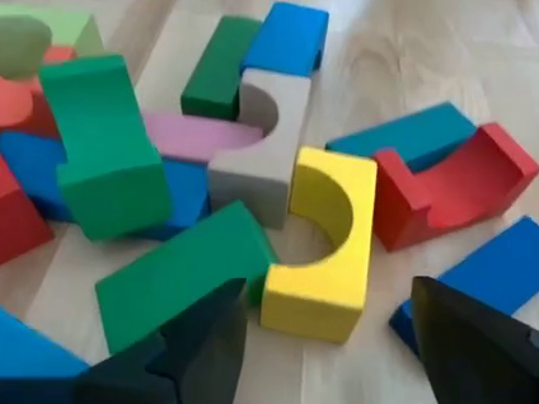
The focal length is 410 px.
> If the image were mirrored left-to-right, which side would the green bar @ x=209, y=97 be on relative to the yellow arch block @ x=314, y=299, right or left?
right
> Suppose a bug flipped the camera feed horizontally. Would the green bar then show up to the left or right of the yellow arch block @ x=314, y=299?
right
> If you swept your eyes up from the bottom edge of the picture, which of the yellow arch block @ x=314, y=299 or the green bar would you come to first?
the yellow arch block
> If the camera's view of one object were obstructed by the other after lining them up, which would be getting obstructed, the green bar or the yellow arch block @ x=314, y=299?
the green bar
